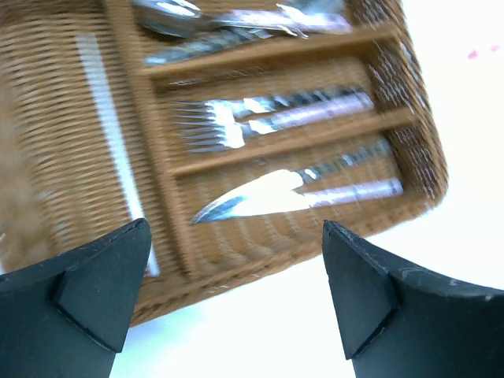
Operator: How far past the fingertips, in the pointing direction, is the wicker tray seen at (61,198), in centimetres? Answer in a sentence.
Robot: The axial distance from the jaws to the wicker tray seen at (61,198) is 8.5 centimetres.
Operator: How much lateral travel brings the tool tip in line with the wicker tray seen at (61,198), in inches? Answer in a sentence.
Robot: I need to move sideways to line up with the wicker tray seen at (61,198), and the move is 6.3 inches to the left.
